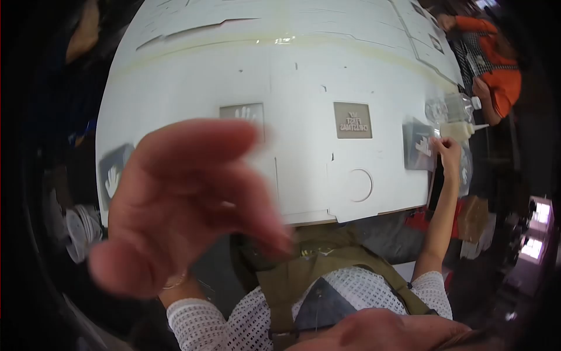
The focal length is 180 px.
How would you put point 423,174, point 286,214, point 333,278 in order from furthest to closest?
point 423,174
point 286,214
point 333,278

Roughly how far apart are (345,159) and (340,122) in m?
0.07

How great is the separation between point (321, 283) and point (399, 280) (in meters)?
0.14

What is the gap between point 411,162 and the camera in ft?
1.22

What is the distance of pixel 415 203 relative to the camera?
39.6 cm

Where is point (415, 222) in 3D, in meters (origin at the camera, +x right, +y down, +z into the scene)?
(1.005, 0.315, 1.214)

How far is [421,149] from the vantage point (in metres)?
0.36

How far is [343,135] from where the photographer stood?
342mm

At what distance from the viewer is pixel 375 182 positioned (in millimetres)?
367

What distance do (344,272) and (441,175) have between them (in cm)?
35.9

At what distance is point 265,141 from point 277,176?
6.8cm

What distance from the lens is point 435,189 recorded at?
38.1 cm

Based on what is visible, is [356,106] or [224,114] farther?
[356,106]

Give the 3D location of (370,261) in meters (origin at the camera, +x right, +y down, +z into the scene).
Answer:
(0.158, 0.156, 0.320)

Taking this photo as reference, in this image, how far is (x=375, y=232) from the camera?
124.4 cm

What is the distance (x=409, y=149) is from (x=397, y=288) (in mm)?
312

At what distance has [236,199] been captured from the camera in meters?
0.08

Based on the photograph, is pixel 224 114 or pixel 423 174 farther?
pixel 423 174

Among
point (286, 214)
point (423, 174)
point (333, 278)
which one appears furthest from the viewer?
point (423, 174)

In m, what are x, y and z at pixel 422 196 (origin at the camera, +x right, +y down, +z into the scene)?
(0.354, 0.032, 0.400)

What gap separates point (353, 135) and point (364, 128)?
3.5 centimetres

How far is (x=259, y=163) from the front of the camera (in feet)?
1.04
